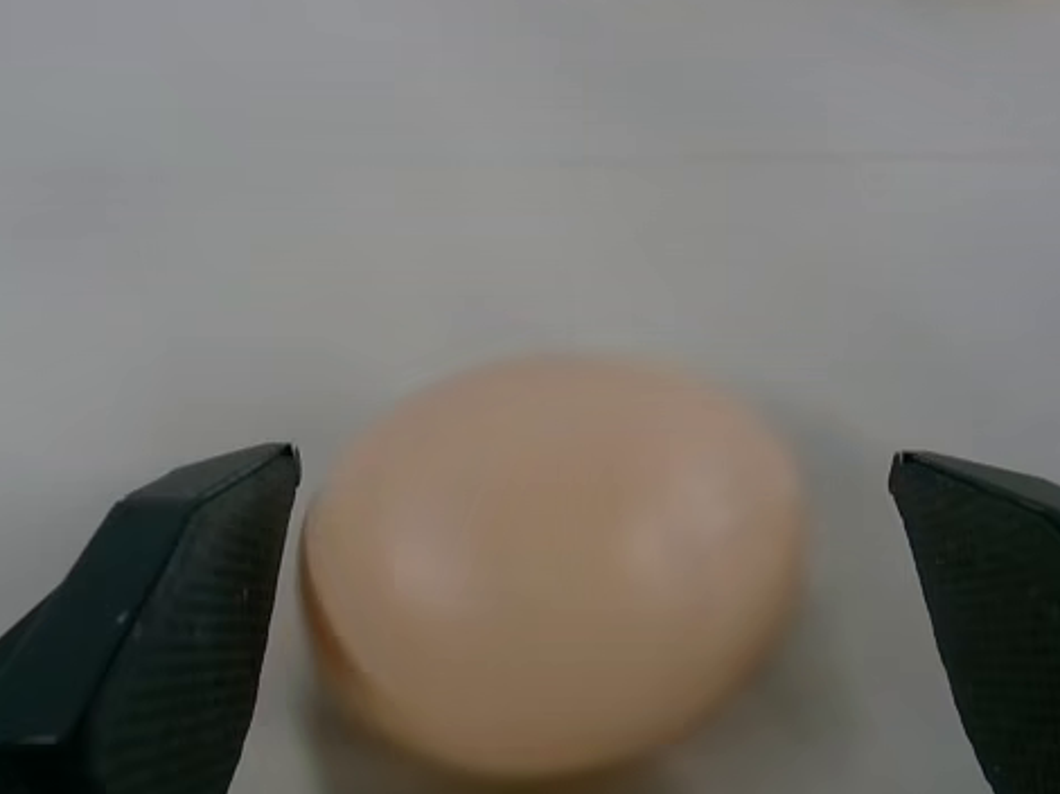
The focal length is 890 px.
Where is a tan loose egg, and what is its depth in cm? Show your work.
Location: (551, 553)
Opposite edges: (303, 569), (799, 569)
Span in pixels = 799 - 303 = 496 px
Physical span ~ 5.1 cm
Depth = focal length * physical span / span in pixels = 890 * 5.1 / 496 = 9.2 cm
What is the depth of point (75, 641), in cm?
6.1
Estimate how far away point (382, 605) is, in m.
0.084
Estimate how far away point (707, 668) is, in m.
0.087
